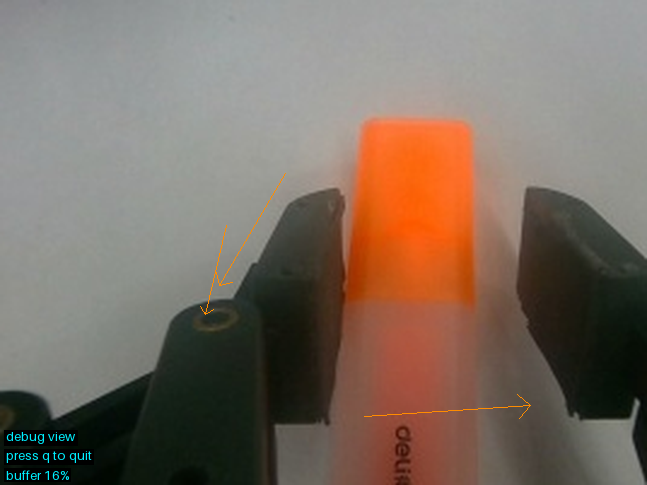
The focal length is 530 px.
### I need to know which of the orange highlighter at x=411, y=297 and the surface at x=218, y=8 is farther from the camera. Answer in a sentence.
It's the surface at x=218, y=8.

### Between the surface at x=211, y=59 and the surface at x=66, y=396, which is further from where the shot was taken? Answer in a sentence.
I think the surface at x=211, y=59.

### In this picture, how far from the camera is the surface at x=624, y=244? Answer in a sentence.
I'd say 72 millimeters.

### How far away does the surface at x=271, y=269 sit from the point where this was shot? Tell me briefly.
Depth: 74 millimeters.

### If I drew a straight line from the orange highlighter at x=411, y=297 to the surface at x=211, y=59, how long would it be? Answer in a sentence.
It comes to 88 millimeters.

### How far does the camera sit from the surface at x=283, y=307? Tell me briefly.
73 millimeters from the camera.

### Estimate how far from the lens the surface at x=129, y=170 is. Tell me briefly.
131 millimeters, roughly.

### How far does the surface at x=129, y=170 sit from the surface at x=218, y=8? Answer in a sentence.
It comes to 53 millimeters.

